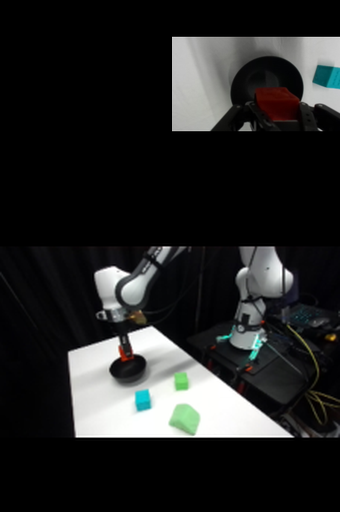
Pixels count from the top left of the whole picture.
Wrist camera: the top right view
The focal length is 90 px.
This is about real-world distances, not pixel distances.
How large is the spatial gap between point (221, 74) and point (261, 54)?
12.2 centimetres

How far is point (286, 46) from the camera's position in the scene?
0.808ft

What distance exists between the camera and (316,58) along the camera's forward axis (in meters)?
0.26

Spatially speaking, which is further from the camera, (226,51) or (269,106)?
(226,51)

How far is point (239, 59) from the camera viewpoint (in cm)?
24.4

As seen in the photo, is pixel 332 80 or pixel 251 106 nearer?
pixel 251 106

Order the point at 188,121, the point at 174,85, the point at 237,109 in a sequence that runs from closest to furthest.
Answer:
1. the point at 237,109
2. the point at 174,85
3. the point at 188,121

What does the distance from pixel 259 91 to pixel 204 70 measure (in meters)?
0.18

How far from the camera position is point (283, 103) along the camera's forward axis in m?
0.12

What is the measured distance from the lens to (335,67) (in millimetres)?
221

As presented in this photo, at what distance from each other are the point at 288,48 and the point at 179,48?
280mm

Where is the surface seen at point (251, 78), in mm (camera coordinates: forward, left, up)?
(256, 15, 19)

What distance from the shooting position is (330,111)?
0.337ft

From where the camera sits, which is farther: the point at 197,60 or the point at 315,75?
the point at 315,75

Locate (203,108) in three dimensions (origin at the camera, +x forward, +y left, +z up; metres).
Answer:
(0.271, 0.159, -0.070)

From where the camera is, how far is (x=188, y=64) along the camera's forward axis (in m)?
0.24

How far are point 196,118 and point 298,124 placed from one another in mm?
301

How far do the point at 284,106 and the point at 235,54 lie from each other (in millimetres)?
189

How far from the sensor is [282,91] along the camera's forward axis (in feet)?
0.46

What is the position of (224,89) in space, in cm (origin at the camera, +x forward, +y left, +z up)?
(26.1, 9.3, -1.3)

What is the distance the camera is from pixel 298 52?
0.25 metres

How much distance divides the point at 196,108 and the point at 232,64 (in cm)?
16.9

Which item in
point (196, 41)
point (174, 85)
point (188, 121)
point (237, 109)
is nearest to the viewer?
point (237, 109)
